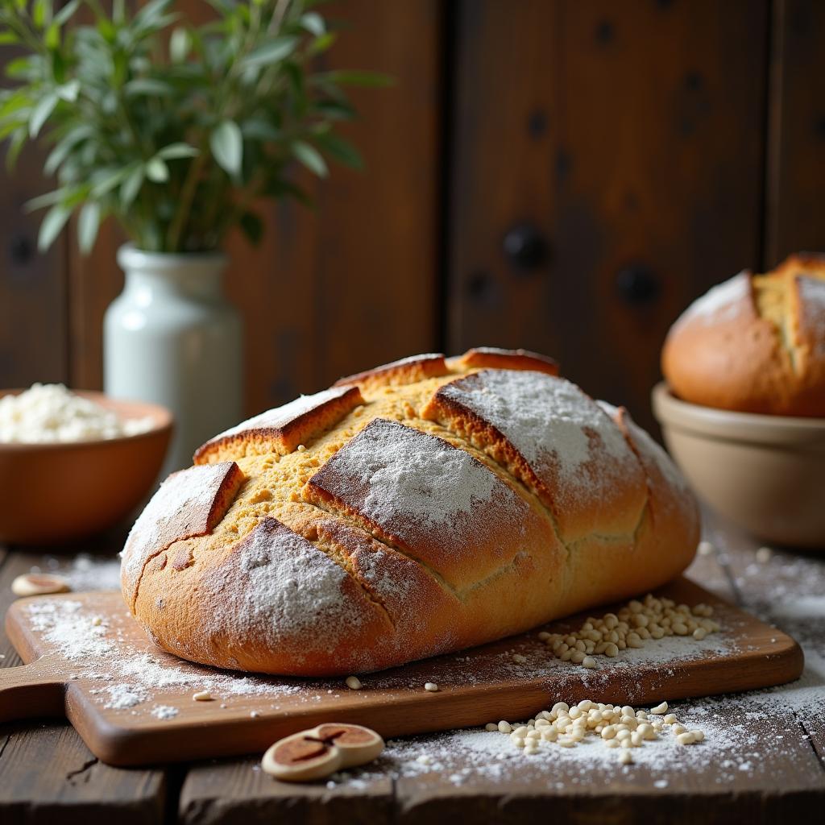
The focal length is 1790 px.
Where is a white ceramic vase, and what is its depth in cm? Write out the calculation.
Position in the image: (176, 346)
Endpoints: (155, 253), (191, 462)
Size in the image = sqrt((191 - 155)^2 + (462 - 253)^2) = 212 px
Physical size ≈ 14.2 cm
Depth = focal length * physical size / size in the image = 1790 * 14.2 / 212 = 119.9 cm
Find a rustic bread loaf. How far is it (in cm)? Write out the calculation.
Position in the image: (407, 521)
Endpoints: (122, 575), (675, 472)
Size in the image = sqrt((675 - 122)^2 + (575 - 472)^2) = 563 px
Physical size ≈ 27.6 cm
Depth = focal length * physical size / size in the image = 1790 * 27.6 / 563 = 87.8 cm
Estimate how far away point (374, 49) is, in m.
1.35
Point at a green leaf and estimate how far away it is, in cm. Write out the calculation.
Position in the image: (355, 78)
Endpoints: (315, 76), (394, 80)
Size in the image = sqrt((394 - 315)^2 + (80 - 76)^2) = 79 px
Physical size ≈ 5.4 cm
Depth = focal length * physical size / size in the image = 1790 * 5.4 / 79 = 122.4 cm
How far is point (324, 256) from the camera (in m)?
1.39
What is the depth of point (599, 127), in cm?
135.3
